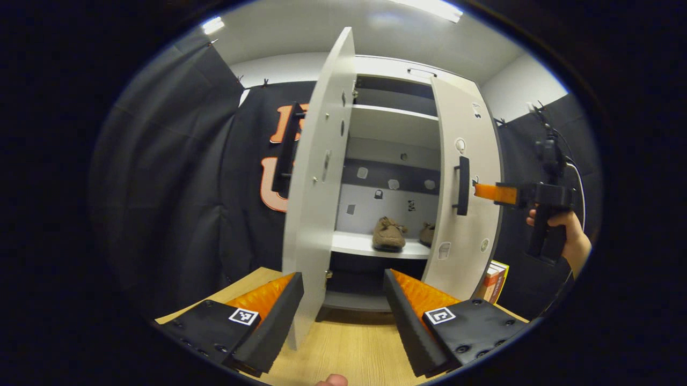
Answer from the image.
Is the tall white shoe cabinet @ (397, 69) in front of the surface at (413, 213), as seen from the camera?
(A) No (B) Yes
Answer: B
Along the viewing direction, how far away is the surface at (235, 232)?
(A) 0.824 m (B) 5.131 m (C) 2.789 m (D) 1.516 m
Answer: A
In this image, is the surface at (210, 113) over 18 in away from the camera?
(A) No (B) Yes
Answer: B
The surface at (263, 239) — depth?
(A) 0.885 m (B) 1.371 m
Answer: A
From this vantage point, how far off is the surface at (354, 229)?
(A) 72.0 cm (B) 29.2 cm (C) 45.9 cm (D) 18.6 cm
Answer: A
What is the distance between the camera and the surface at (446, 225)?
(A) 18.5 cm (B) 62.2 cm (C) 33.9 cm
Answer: C
